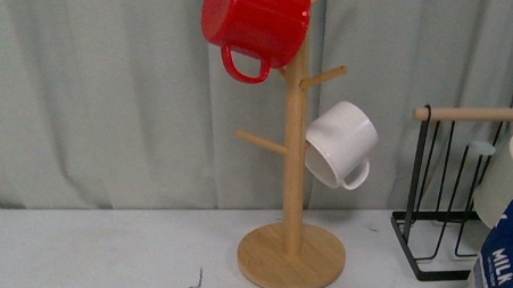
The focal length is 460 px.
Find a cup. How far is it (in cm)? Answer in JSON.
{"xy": [255, 11], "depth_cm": 35.2}
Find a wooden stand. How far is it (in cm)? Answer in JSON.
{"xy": [290, 256], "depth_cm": 52.2}
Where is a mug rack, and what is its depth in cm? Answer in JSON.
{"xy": [437, 122], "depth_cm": 50.7}
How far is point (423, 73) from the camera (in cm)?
52.3
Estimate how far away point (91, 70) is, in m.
0.488
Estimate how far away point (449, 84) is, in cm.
53.5
